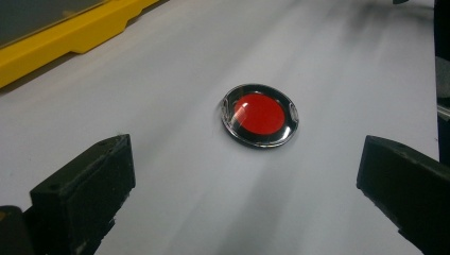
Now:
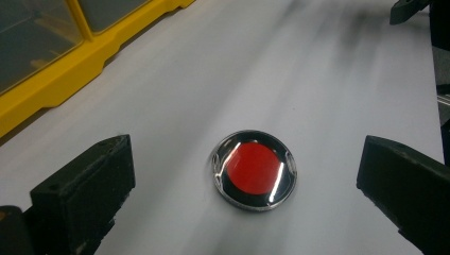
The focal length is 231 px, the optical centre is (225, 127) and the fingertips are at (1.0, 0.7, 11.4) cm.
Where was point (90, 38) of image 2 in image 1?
out of view
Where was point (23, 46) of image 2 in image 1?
out of view
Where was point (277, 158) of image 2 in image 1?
[280, 107]
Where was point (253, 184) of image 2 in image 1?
[258, 126]
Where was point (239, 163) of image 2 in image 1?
[246, 109]
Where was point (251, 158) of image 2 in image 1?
[257, 105]
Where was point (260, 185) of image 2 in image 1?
[264, 127]
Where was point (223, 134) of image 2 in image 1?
[232, 86]
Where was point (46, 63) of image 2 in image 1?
[74, 13]
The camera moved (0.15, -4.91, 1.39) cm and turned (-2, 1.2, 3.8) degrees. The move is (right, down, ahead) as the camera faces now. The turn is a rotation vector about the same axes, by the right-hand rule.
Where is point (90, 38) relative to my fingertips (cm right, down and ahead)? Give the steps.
Same point in image 1: out of view, so can't triangulate
Depth by eye ≈ 20.1 cm
Right of the camera = (x − centre x) × depth ÷ focal length = (90 − 225) × 20.1 ÷ 231 = -11.7 cm
Down from the camera = (y − centre y) × depth ÷ focal length = (38 − 127) × 20.1 ÷ 231 = -7.7 cm
Offset = (right, down, depth) − fingertips = (-11.7, -7.7, 20.1) − (1.0, 0.7, 11.4) = (-12.7, -8.4, 8.7) cm
Between the fingers? no
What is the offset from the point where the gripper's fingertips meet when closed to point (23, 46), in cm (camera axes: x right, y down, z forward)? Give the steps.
Same point in image 1: out of view, so can't triangulate
Depth by eye ≈ 16.2 cm
Right of the camera ≈ -14.3 cm
Down from the camera ≈ -5.8 cm
Offset = (right, down, depth) − fingertips = (-14.3, -5.8, 16.2) − (1.0, 0.7, 11.4) = (-15.3, -6.5, 4.8) cm
Between the fingers? no
